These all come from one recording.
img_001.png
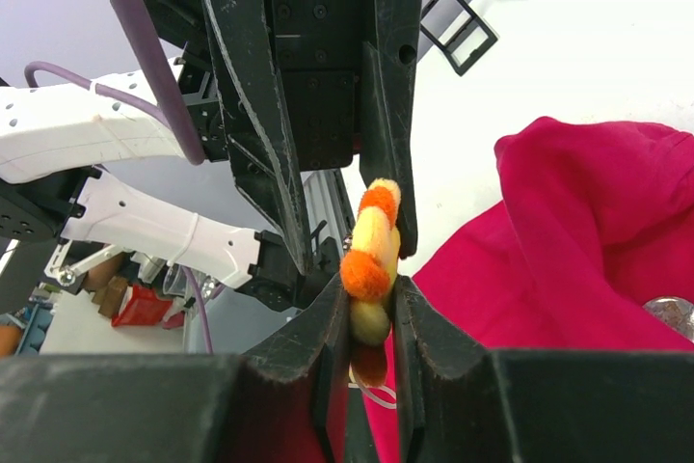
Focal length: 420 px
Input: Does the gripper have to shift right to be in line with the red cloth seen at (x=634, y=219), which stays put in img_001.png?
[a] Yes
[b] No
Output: a
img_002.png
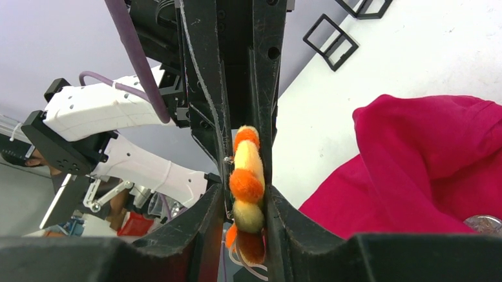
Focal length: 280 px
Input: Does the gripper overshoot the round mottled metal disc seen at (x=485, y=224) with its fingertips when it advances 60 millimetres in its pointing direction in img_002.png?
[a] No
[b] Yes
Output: b
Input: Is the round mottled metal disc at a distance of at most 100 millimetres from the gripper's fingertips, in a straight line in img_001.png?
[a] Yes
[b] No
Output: b
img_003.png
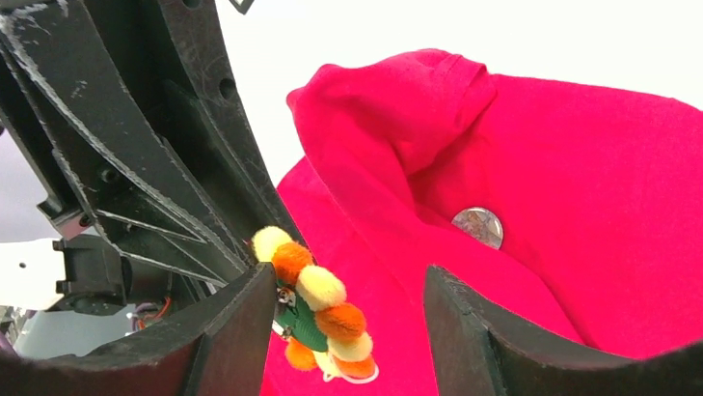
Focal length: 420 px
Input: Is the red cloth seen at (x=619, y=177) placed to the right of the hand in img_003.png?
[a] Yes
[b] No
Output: a
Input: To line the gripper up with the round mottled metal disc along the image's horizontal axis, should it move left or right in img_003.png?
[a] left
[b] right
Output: b
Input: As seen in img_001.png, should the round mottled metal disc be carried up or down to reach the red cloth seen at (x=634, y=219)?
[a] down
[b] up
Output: b
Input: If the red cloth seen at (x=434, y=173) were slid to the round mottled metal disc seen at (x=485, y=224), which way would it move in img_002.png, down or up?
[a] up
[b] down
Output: b
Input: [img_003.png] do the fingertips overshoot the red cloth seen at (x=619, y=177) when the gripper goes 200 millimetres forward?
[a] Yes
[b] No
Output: a
